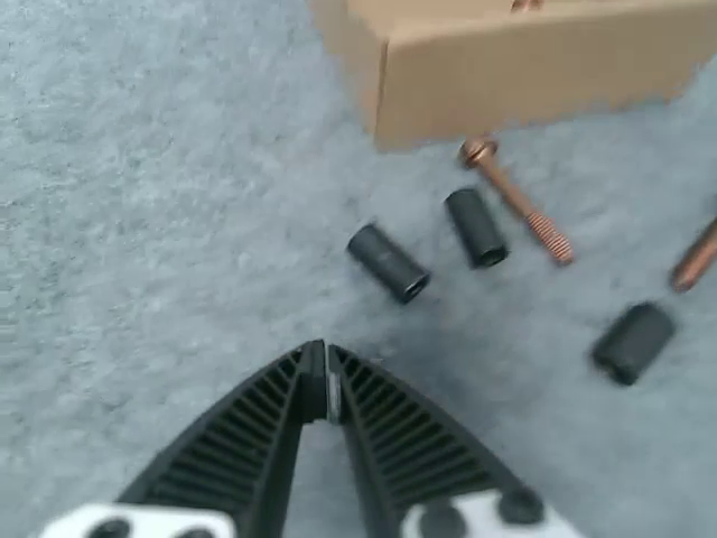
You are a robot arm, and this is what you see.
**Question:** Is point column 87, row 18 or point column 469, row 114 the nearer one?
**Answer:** It looks like point column 469, row 114 is nearer.

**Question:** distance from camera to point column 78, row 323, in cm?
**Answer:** Its depth is about 20.4 centimeters.

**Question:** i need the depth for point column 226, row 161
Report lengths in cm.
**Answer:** Roughly 24.9 centimeters from the viewpoint.

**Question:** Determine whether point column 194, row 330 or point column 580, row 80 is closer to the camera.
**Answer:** Point column 194, row 330 is nearer.

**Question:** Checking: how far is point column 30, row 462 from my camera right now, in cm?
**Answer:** I'd say 17.8 centimeters.

